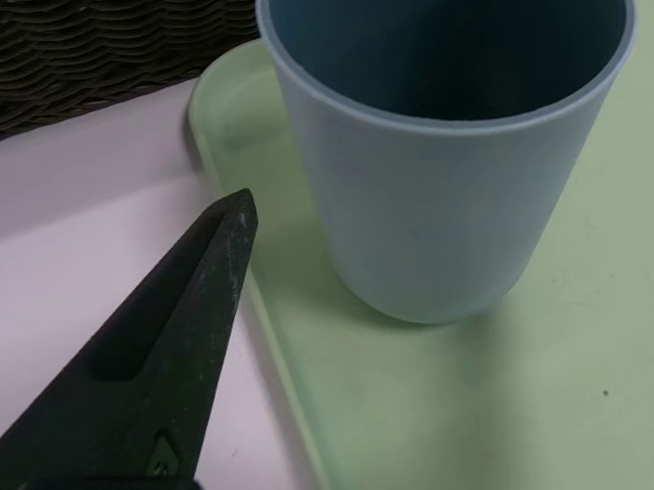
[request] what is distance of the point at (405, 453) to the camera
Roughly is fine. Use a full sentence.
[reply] The depth of the point at (405, 453) is 0.16 m.
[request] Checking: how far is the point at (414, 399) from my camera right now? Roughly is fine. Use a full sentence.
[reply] The distance from the camera to the point at (414, 399) is 0.17 m.
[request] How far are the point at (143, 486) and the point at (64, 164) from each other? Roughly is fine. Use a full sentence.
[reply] The vector from the point at (143, 486) to the point at (64, 164) has a length of 0.20 m.
